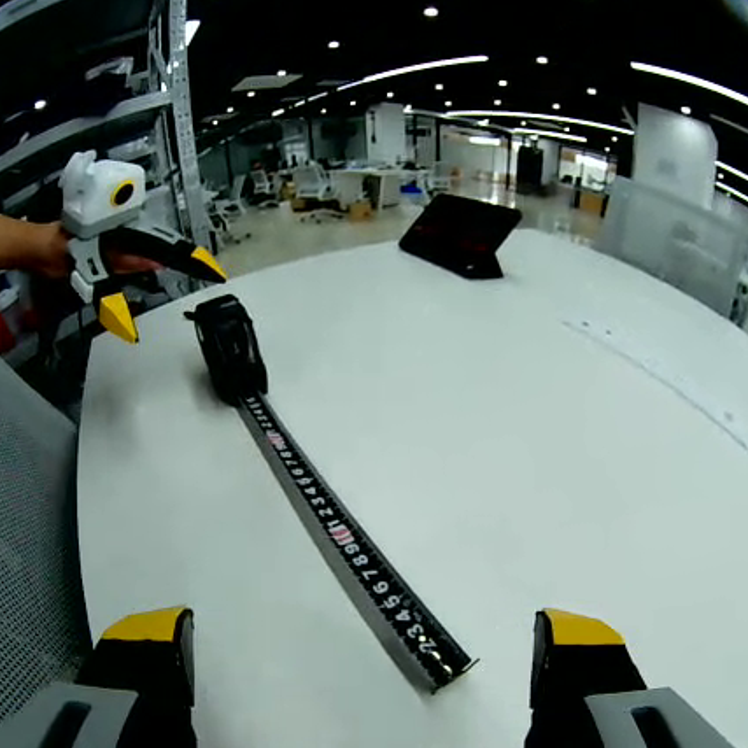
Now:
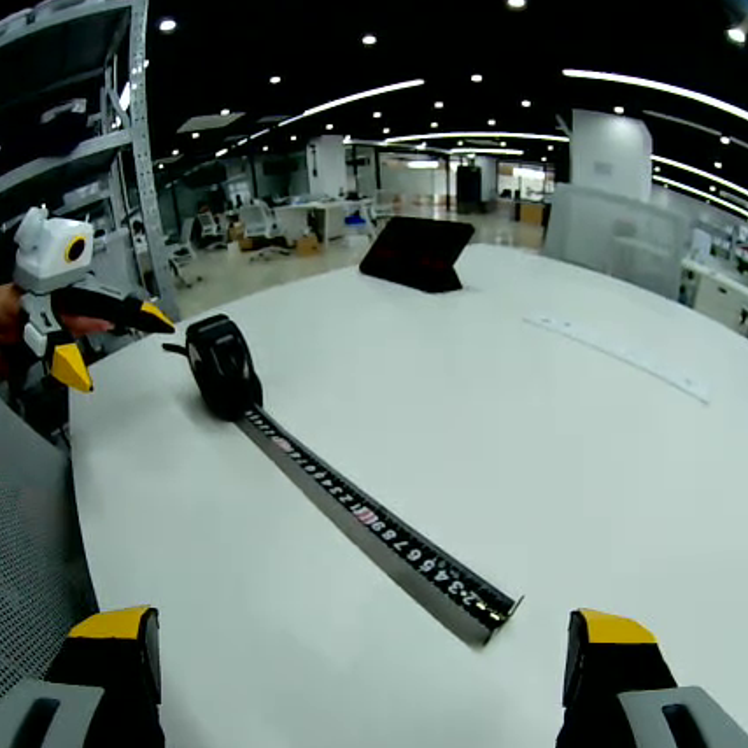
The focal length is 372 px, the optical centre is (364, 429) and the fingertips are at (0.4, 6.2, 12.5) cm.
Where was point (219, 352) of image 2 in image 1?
[223, 338]
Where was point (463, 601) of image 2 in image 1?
[418, 648]
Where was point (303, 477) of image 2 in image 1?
[289, 481]
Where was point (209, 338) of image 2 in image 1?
[214, 322]
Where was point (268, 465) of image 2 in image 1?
[260, 459]
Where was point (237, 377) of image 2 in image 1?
[240, 363]
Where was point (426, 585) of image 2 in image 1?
[384, 625]
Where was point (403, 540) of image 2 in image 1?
[373, 569]
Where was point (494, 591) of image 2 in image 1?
[453, 644]
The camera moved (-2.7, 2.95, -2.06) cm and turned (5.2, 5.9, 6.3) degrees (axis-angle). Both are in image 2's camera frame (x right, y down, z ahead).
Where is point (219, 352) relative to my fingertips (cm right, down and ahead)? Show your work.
Match in image 1: (223, 338)
Lens distortion: small
With the camera's turn undone = (223, 338) rotated by (-5.2, -5.9, -6.3) degrees = (172, 388)
Shift in x = 172 - 219 = -47 px
Pixels from centre = 172 - 364 = -192 px
Depth = (focal length * move right - pixels from centre * move ahead) / shift = (372 * (-2.7) - (-192) * (-2.06)) / (-47) = (-1004.4 - 395.52) / (-47) = -1399.92 / (-47) = 29.8 cm
Right of the camera ~ -12.4 cm
Down from the camera ~ -6.6 cm
From the fingertips = (right, down, depth) - fingertips = (-12.4, -6.6, 29.8) - (0.4, 6.2, 12.5) = (-12.8, -12.8, 17.3) cm
Would the fingertips close on that exact spot? no
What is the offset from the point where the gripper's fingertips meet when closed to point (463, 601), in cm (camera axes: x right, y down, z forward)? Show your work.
Match in image 1: (418, 648)
Lens distortion: too large to triangulate
Depth ~ 17.0 cm
Right of the camera ~ 5.0 cm
Down from the camera ~ 8.8 cm
From the fingertips = (right, down, depth) - fingertips = (5.0, 8.8, 17.0) - (0.4, 6.2, 12.5) = (4.6, 2.6, 4.5) cm
Would the fingertips close on that exact spot? no
